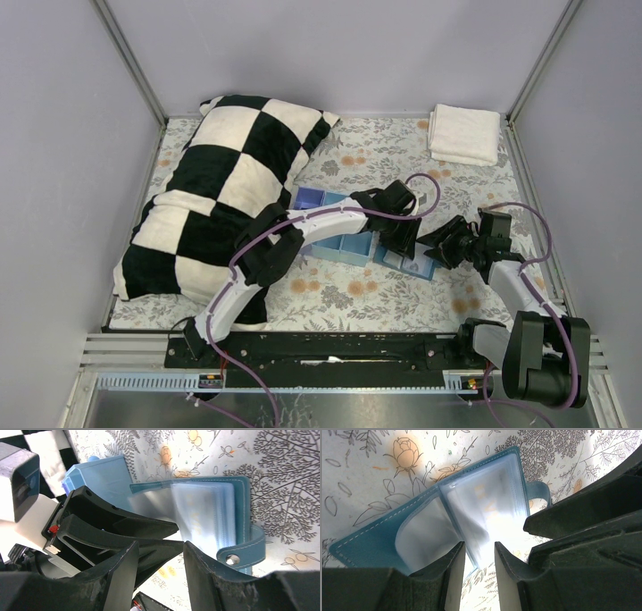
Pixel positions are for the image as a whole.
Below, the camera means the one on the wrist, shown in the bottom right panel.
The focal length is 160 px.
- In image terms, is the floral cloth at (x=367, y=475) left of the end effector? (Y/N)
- Y
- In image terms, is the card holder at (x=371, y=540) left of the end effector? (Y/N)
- Y
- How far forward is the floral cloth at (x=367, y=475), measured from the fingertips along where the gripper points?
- 7 mm
